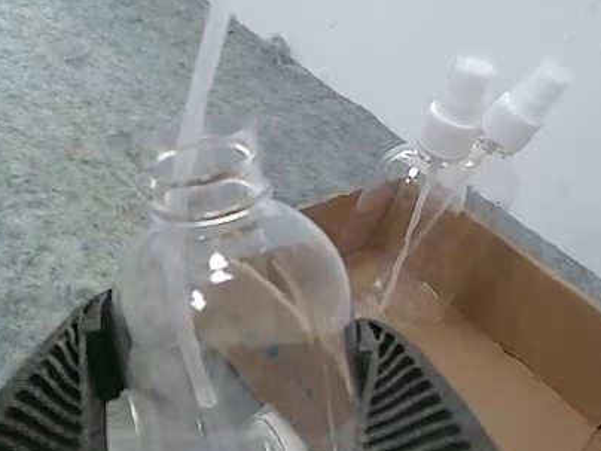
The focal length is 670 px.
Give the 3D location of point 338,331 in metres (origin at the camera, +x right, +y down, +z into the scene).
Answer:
(0.007, 0.018, 0.118)

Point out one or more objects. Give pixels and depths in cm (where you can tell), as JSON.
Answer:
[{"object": "clear bottle", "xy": [232, 274]}, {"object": "cardboard box", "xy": [522, 334], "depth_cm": 36.4}]

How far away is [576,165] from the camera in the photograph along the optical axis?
0.483 m

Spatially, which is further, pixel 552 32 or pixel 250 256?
pixel 552 32

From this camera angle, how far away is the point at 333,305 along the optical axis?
0.119 meters

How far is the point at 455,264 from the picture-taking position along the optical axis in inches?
13.93

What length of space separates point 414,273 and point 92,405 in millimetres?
250

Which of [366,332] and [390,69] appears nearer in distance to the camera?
[366,332]

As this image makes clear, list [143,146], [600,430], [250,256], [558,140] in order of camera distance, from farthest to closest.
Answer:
[558,140]
[143,146]
[600,430]
[250,256]

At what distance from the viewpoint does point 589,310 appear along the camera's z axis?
13.23 inches

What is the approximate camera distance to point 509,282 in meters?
0.361

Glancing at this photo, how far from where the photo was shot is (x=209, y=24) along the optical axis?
604 millimetres

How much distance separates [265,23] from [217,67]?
0.358 ft

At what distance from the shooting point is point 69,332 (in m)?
0.111

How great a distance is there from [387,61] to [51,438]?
1.661ft

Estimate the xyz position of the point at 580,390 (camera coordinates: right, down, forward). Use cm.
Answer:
(14.0, 8.2, 35.0)

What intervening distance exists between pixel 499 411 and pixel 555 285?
0.224 ft

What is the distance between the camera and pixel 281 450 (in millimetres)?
122
